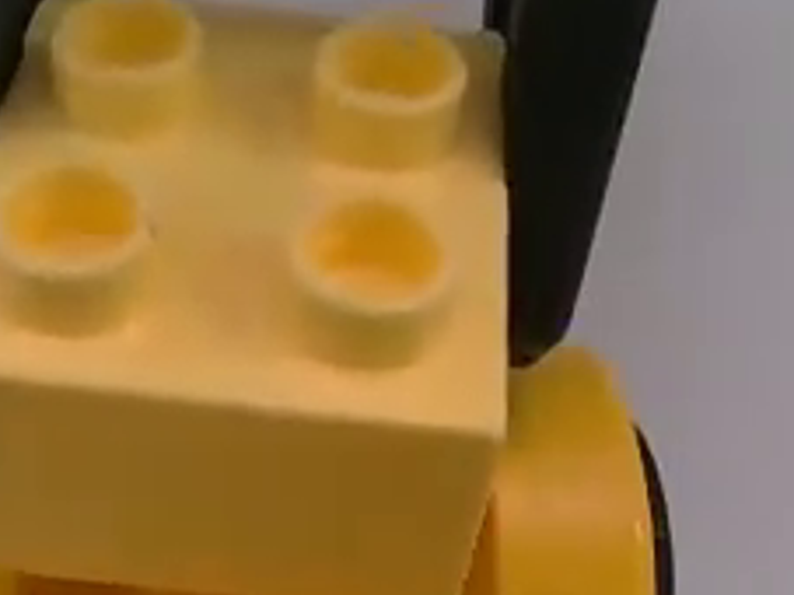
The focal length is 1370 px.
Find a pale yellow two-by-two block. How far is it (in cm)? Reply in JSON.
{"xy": [211, 288], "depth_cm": 7.8}
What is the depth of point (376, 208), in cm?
7.9
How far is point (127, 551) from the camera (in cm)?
8.5
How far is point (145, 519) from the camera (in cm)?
8.2
